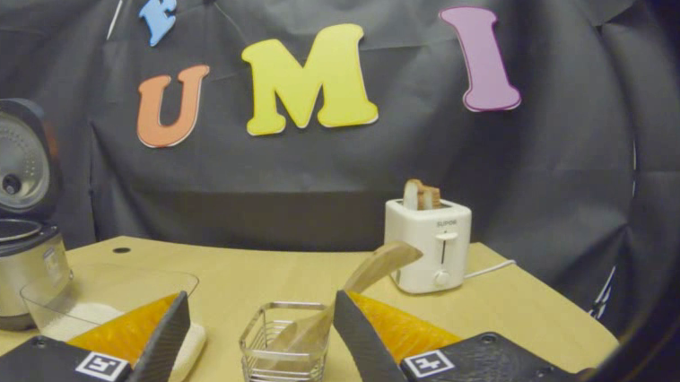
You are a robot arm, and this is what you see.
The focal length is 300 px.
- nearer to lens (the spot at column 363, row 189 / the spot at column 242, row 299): The spot at column 242, row 299
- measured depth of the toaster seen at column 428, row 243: 47.7 cm
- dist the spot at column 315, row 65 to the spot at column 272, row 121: 20.4 cm
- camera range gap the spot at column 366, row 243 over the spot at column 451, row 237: 26.4 cm
